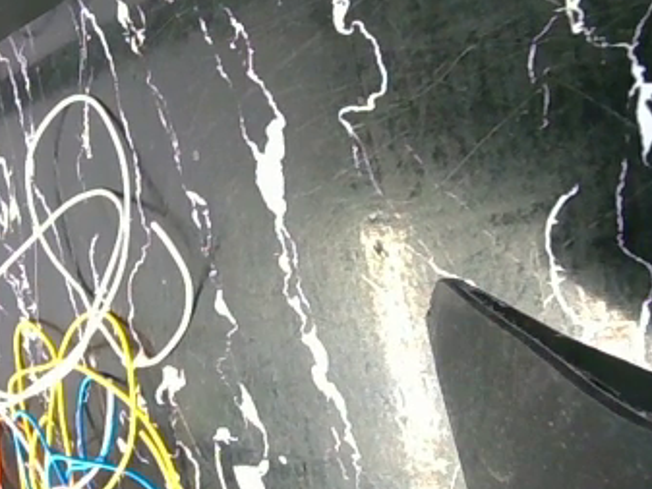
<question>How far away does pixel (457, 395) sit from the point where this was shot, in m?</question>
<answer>About 0.138 meters.</answer>
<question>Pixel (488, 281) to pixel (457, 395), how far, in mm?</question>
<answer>About 46 millimeters.</answer>
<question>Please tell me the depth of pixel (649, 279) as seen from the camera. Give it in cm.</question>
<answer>About 15.4 centimeters.</answer>
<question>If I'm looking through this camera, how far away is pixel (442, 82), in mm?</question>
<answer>About 174 millimeters.</answer>
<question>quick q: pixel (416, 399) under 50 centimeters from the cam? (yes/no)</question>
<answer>Yes.</answer>
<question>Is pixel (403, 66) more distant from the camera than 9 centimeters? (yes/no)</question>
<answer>Yes.</answer>
